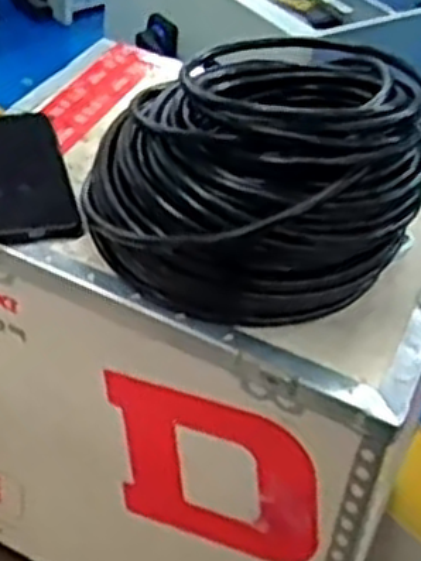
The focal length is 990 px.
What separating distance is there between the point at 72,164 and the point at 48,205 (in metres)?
0.076

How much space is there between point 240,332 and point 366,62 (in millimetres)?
243

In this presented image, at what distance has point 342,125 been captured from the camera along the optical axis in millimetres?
687

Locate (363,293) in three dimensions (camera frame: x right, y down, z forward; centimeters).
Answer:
(11.9, 0.9, 79.4)

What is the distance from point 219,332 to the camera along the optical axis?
751 millimetres

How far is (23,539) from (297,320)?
16.36 inches

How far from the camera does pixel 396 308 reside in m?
0.798

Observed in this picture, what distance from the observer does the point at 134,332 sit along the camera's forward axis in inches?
30.74

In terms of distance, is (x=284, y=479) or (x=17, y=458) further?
(x=17, y=458)

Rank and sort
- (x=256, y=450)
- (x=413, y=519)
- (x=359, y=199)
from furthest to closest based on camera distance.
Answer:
(x=413, y=519) → (x=256, y=450) → (x=359, y=199)

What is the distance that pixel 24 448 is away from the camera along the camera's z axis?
3.059 ft

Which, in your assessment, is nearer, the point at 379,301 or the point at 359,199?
the point at 359,199

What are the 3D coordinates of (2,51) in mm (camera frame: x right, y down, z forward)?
(-435, -475, 2005)

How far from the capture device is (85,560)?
99.0cm

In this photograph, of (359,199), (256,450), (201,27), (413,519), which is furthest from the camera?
(201,27)

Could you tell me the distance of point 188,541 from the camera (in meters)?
0.901

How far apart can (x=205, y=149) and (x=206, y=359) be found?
0.158 meters

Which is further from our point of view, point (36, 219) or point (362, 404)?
point (36, 219)

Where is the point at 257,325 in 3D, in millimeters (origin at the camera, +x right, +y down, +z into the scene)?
(35, 33, 762)

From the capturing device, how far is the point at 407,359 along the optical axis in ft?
2.491

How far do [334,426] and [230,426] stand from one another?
0.091 meters

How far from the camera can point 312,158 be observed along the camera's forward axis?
0.689 meters

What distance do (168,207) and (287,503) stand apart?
25.5cm
